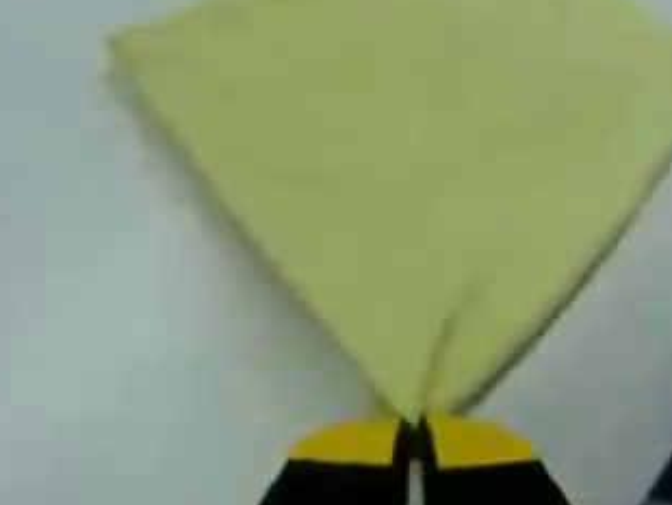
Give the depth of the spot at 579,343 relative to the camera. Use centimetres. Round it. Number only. 17
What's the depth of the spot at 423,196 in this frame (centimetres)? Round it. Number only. 17
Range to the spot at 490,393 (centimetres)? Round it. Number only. 16
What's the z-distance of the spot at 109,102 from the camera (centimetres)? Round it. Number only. 17
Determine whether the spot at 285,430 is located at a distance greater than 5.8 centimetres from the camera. Yes
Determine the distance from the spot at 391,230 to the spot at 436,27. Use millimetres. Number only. 114
